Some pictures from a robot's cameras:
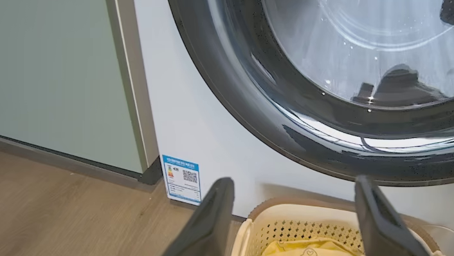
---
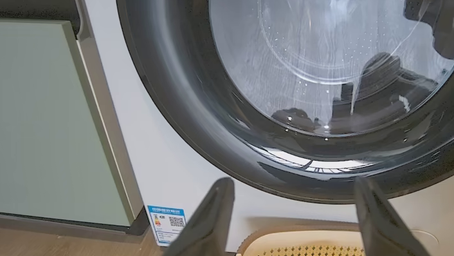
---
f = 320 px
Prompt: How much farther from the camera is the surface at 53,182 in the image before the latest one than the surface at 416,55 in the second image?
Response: 16.5 inches

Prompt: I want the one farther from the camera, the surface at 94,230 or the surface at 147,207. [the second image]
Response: the surface at 94,230

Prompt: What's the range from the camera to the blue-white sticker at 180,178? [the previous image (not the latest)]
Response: 23.8 inches

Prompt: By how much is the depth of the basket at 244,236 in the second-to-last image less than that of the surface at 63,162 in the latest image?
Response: 5.4 inches

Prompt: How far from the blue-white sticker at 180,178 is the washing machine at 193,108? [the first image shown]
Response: 7.0 inches

